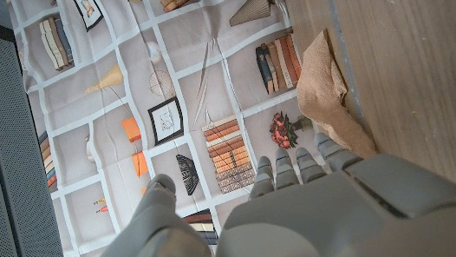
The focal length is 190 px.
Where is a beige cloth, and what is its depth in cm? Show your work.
Location: (322, 87)
Edge pixels: (304, 113), (343, 95)
Size in pixels = sqrt((343 - 304)^2 + (113 - 95)^2) = 43 px
Actual size: about 6.1 cm
Depth = focal length * actual size / size in pixels = 190 * 6.1 / 43 = 27.0 cm
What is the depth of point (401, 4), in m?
0.143
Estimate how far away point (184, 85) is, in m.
0.559
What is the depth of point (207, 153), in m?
0.547
